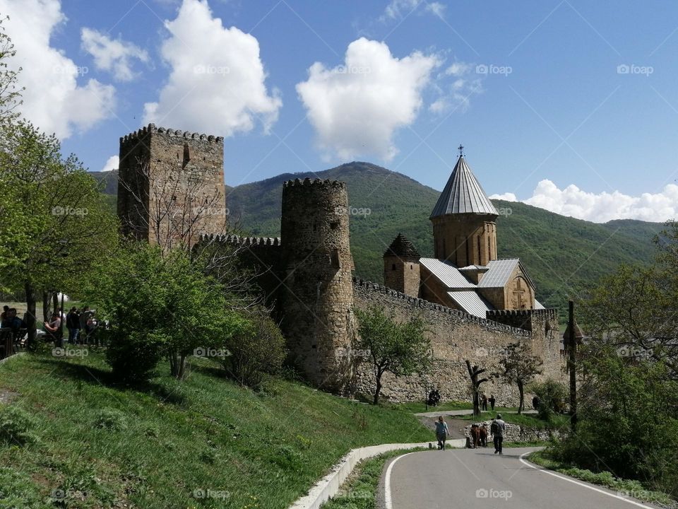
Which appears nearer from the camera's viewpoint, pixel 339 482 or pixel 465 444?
pixel 339 482

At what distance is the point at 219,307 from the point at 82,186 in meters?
7.66

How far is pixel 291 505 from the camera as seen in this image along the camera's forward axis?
9023 millimetres

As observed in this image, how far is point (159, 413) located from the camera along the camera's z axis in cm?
1171

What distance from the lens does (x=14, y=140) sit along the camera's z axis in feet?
58.8

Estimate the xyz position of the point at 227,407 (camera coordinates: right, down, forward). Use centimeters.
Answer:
(-264, 363, 1542)

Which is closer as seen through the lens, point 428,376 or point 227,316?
point 227,316

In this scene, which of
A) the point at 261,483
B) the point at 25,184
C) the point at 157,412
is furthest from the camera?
the point at 25,184

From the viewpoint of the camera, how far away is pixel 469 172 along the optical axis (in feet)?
185

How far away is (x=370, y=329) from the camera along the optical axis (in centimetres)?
2634

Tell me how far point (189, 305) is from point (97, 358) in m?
3.67

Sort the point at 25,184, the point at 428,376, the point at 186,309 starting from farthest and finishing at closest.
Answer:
the point at 428,376 > the point at 25,184 > the point at 186,309

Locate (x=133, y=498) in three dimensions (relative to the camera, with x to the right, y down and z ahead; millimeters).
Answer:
(-2336, 2771, 7398)

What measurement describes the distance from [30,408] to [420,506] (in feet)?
19.5

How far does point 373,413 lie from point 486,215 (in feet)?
107

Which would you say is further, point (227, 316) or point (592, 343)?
point (592, 343)

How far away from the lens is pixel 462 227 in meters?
53.5

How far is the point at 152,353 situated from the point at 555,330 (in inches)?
1563

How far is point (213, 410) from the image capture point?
14.5 meters

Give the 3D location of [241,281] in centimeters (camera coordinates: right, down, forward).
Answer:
(-382, 103, 2536)

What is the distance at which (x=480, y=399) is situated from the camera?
1407 inches

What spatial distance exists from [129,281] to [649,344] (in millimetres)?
16898

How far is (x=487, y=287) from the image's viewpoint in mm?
50156
